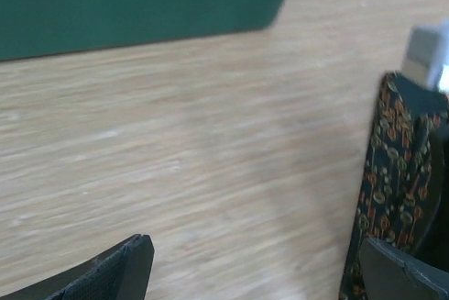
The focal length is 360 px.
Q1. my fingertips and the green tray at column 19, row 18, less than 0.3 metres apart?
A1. yep

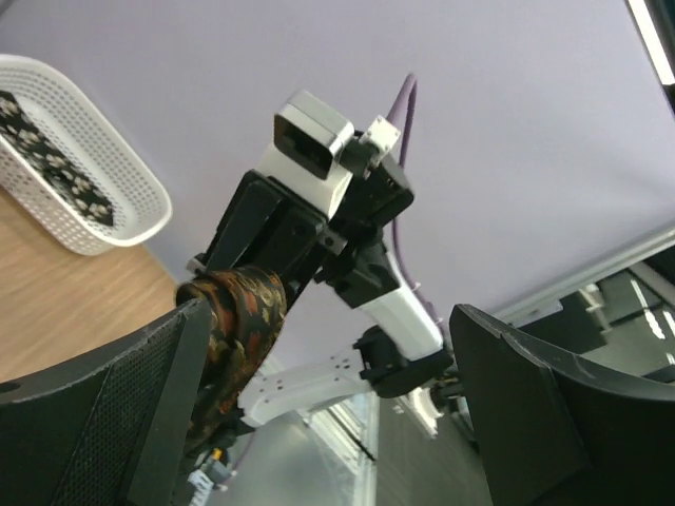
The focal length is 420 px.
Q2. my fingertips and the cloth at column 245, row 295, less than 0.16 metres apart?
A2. yep

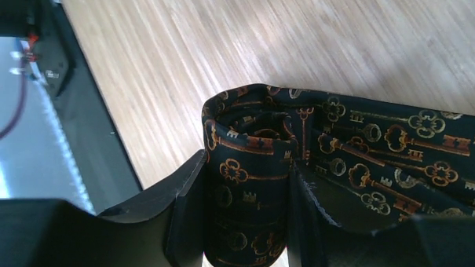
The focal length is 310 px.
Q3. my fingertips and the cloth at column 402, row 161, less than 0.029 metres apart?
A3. nope

